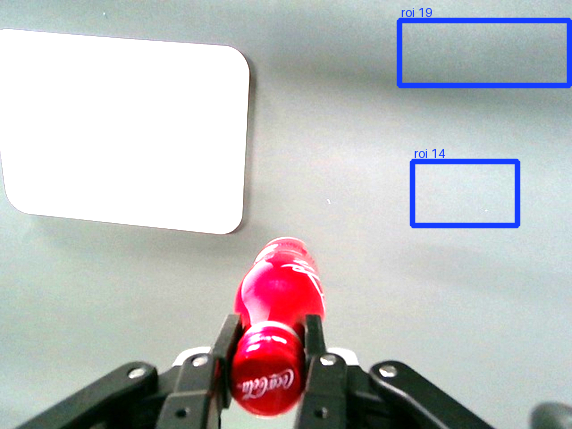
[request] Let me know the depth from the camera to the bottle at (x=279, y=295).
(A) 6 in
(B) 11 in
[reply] (A)
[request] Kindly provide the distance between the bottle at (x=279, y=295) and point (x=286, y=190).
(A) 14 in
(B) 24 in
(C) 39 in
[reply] (A)
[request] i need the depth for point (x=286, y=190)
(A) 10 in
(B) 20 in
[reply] (B)
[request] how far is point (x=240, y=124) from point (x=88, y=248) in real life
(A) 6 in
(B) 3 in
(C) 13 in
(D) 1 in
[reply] (C)
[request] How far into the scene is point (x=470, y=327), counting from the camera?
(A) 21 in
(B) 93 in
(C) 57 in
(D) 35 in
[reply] (A)
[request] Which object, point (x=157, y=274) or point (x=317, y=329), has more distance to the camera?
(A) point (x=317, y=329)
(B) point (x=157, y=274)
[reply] (B)
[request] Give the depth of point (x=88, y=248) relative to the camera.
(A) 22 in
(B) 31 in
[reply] (A)
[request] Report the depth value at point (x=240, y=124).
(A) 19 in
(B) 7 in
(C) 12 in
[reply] (A)
